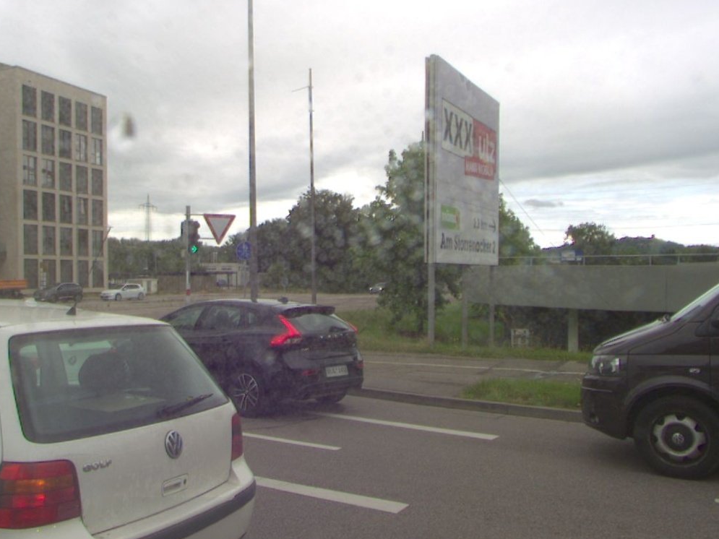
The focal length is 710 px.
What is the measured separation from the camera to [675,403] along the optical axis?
6461 millimetres

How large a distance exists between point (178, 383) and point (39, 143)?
77.5 metres

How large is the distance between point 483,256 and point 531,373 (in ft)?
22.2

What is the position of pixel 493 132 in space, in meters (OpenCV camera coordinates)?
(3.39, -3.41, 19.38)

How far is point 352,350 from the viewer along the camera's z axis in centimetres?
923

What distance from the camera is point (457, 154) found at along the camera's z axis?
16.7 m

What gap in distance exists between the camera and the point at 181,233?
1747 centimetres

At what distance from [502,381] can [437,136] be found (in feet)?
21.9

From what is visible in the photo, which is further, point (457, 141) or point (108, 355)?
point (457, 141)

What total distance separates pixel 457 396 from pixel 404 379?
4.78ft

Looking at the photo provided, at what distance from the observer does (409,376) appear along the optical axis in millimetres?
11617

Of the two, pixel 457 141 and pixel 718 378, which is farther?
pixel 457 141

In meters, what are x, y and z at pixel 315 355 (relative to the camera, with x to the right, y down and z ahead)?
(-0.55, 1.02, 8.67)

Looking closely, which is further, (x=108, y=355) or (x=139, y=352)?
(x=139, y=352)

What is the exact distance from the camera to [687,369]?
21.1 feet

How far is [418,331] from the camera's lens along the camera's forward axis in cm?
3253

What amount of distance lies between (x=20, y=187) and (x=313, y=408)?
69940 mm

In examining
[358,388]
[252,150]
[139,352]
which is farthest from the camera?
[252,150]

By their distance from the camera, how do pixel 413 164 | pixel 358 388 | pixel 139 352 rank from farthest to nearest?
pixel 413 164, pixel 358 388, pixel 139 352

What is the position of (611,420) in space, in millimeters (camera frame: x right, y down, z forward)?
(2190, 1288, 6694)

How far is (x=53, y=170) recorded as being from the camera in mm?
74669

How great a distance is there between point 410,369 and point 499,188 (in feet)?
28.6

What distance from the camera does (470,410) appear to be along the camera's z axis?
9710mm
